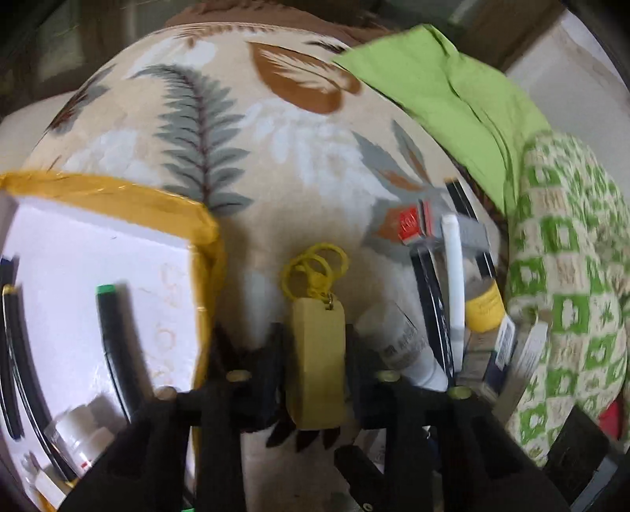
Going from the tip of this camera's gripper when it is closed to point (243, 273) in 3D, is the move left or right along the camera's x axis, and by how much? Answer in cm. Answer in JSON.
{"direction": "left", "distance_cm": 4.0}

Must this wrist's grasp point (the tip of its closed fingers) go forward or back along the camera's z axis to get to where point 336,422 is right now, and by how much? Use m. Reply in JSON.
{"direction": "back", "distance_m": 0.041}

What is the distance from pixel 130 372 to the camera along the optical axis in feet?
0.30

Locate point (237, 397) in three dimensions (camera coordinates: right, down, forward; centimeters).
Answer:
(-2.6, 4.4, 7.0)

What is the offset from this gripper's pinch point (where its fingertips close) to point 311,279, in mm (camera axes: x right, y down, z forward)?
(-1, -27, 2)

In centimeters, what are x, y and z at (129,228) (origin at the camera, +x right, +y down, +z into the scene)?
(-11.2, -2.3, 11.6)

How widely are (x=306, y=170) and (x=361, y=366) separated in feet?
0.44

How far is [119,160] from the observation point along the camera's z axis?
124mm

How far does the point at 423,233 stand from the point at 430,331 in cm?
7.3

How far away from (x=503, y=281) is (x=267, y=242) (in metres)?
0.25

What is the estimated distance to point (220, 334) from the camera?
123 millimetres

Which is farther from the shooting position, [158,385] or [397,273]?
[397,273]

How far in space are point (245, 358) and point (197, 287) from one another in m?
0.05

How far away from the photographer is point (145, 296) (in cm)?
11.2

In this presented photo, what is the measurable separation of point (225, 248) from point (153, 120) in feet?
0.44

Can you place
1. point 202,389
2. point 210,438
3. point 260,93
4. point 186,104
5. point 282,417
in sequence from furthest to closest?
point 260,93 > point 186,104 > point 282,417 > point 202,389 > point 210,438

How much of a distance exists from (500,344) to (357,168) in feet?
0.61

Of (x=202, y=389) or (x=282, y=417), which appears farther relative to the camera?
(x=282, y=417)

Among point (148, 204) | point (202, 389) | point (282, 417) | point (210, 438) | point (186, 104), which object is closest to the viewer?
point (210, 438)

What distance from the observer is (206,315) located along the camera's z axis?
9.2 cm

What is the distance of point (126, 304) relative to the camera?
107 millimetres

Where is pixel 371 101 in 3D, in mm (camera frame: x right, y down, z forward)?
(62, -174, 209)

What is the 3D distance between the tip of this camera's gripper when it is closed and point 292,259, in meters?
0.04

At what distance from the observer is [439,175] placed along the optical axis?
21.5cm

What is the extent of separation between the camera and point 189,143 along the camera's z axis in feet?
0.47

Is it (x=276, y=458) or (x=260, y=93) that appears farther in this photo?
(x=260, y=93)

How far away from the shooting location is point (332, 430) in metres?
0.12
